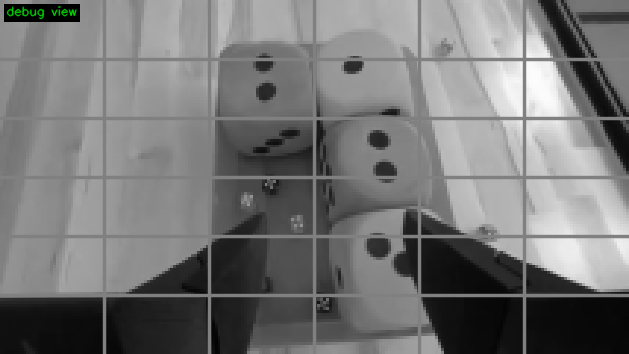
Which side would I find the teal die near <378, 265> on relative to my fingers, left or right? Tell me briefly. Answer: I'm going with right.
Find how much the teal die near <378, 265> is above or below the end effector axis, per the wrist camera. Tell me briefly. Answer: About 0.076m down.
